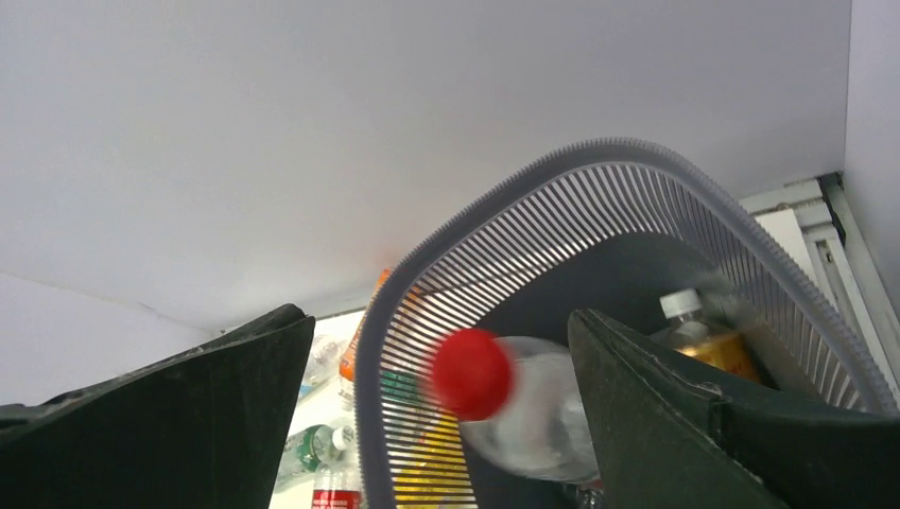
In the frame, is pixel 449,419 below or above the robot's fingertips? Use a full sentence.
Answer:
Pixel 449,419 appears below the robot's fingertips in the frame.
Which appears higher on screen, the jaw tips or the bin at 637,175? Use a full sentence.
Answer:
In the 2D image, the bin at 637,175 appears higher than the jaw tips.
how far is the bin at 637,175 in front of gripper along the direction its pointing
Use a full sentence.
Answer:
The fingertips would draw even with the bin at 637,175 after a forward move of 12.8 centimeters.
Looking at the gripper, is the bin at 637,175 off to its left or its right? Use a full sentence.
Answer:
In this image, the bin at 637,175 sits on the gripper's right.
